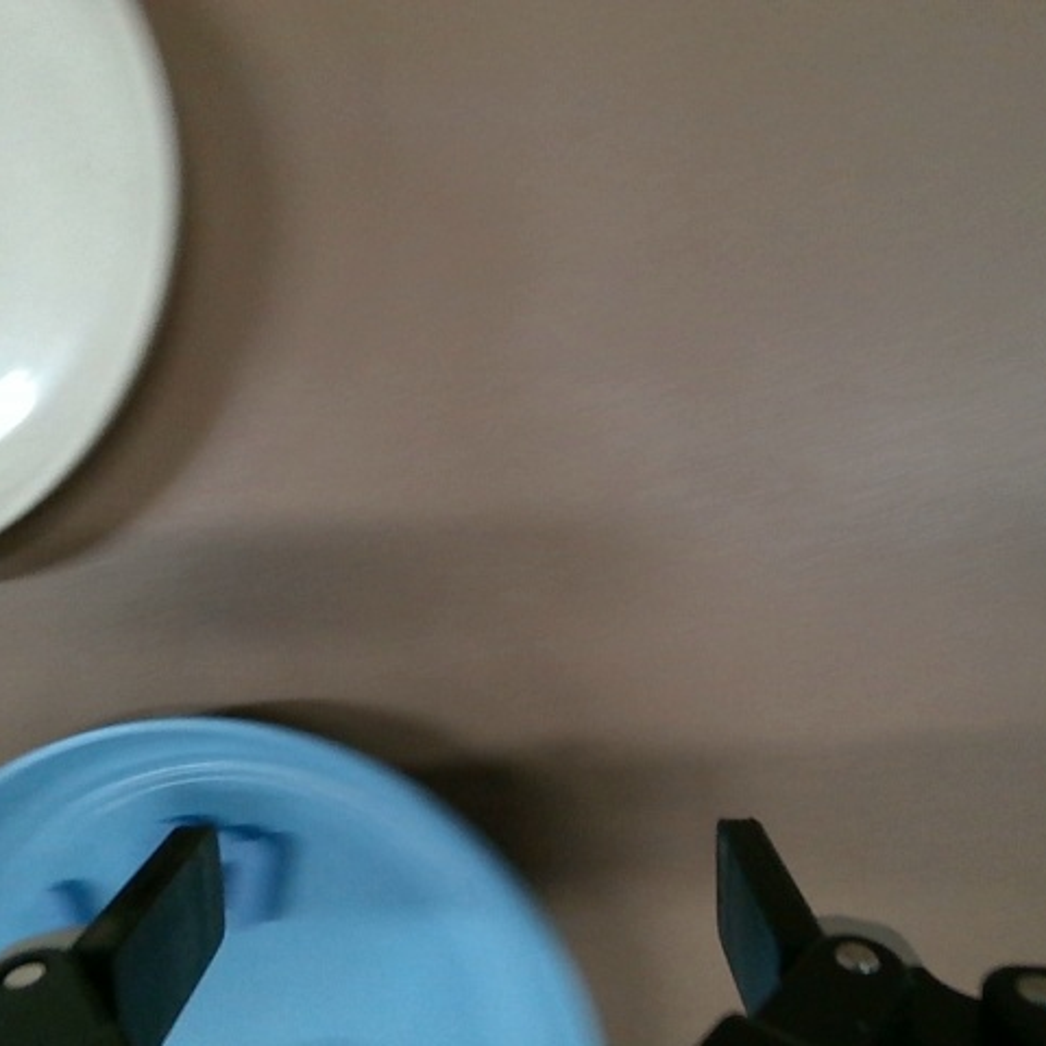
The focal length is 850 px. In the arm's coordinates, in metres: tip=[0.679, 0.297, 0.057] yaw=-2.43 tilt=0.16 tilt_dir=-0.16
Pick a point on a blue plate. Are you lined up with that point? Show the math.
Blue plate: at (382, 931)
Going straight down, the gripper lands at: (506, 753)
Gap right in the picture ≈ -0.033 m
Gap up in the picture ≈ -0.046 m
Picture right, in the arm's axes = (cos(yaw), sin(yaw)) = (cos(-2.43), sin(-2.43)) = (-0.757, -0.653)
Picture up, in the arm's axes = (-sin(yaw), cos(yaw)) = (0.653, -0.757)
Move = gap right · picture right + gap up · picture up = -0.033 · (-0.757, -0.653) + (-0.046) · (0.653, -0.757) = (-0.005, 0.056) m
New position = tip + move = (0.679, 0.297) + (-0.005, 0.056) = (0.674, 0.353) m
Distance to move = √((-0.005)² + 0.056²) = 0.056 m
Lined up (within 0.02 m)? 0.056 ≥ 0.02, so no
